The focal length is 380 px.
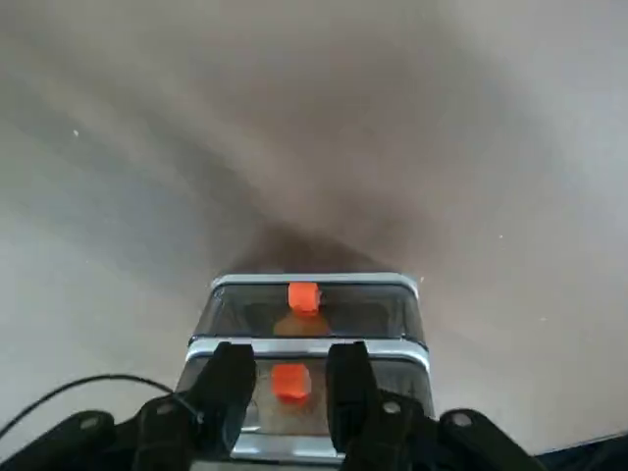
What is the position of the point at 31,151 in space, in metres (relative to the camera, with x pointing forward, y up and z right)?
(0.197, 0.046, -0.149)

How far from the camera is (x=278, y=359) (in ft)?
0.619

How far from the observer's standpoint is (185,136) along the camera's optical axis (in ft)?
0.603

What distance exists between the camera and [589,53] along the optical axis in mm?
146

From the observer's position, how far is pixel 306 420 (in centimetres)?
16.5

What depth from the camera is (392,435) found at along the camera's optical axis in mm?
89

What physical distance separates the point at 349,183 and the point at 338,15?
0.076 metres

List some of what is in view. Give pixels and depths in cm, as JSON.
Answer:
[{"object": "orange-red drawer knob", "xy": [292, 384], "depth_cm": 16.9}]

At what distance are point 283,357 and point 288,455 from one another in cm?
4.8

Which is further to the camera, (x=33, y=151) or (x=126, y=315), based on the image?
(x=126, y=315)

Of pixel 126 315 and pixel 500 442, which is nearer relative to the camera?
pixel 500 442

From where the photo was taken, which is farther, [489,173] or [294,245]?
[294,245]

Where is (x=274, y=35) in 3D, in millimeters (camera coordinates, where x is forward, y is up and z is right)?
(152, 82, -17)

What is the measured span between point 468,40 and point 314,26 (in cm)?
6.1

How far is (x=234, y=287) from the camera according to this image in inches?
9.12

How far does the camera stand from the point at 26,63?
0.168 metres

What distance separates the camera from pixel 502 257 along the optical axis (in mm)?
214

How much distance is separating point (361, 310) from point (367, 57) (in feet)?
0.412
